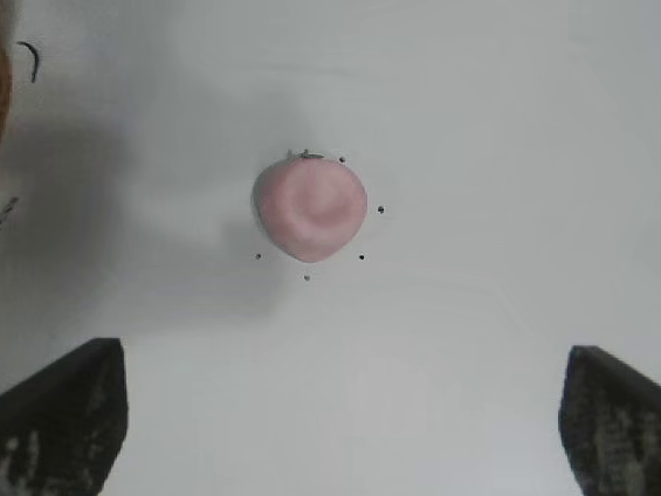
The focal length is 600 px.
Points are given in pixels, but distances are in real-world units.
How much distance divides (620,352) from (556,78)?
0.152m

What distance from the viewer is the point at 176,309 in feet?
1.070

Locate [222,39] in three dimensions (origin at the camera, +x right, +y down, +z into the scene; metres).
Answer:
(-0.061, -0.119, 0.340)

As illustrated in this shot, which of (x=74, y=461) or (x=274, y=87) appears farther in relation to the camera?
(x=274, y=87)

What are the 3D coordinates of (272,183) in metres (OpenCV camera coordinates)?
(-0.031, -0.035, 0.319)

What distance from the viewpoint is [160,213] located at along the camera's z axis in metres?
0.331

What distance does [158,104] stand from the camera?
338 millimetres

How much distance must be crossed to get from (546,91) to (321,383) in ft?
0.661

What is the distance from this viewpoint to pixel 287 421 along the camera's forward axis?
318mm

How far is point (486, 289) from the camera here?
0.320 metres

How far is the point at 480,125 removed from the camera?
329mm

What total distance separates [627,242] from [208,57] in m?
0.251

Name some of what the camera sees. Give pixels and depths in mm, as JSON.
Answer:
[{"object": "peach", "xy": [312, 209], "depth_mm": 302}]

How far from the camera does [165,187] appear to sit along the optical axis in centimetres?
33.3

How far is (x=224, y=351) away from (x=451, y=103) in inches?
7.23

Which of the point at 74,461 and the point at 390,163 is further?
the point at 390,163

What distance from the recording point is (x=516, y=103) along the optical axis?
1.079 ft
